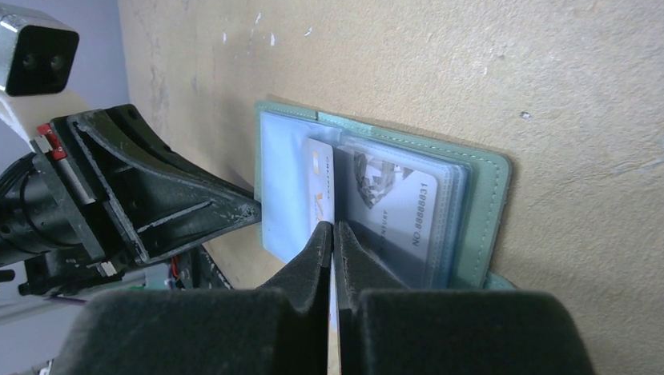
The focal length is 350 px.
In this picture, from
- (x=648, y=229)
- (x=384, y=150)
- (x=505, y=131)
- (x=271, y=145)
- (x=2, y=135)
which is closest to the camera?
(x=648, y=229)

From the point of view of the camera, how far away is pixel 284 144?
0.658ft

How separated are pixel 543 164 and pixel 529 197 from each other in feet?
0.036

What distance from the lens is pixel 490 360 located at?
0.030m

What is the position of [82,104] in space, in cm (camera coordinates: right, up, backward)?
(-16.6, 5.6, -23.2)

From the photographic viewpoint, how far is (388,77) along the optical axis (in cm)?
14.1

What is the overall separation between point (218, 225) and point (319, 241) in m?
0.137

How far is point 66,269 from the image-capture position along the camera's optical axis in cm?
36.5

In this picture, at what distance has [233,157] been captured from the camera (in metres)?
0.279

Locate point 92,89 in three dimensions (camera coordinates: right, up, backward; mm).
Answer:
(-409, 167, -595)

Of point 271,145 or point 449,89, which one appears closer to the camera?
point 449,89

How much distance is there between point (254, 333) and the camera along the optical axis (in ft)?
0.105

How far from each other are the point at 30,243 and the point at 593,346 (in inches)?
11.86

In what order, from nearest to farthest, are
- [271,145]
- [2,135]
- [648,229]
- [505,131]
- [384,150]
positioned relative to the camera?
[648,229], [505,131], [384,150], [271,145], [2,135]

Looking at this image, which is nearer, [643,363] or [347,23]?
[643,363]

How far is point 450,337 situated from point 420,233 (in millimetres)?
103

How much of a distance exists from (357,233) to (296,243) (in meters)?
0.056

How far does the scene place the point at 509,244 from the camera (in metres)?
0.112

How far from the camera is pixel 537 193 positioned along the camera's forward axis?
4.06 inches

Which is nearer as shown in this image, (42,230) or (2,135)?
(42,230)

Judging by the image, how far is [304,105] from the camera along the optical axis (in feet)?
0.623

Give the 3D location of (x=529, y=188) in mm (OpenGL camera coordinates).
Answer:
(60, 0, -104)
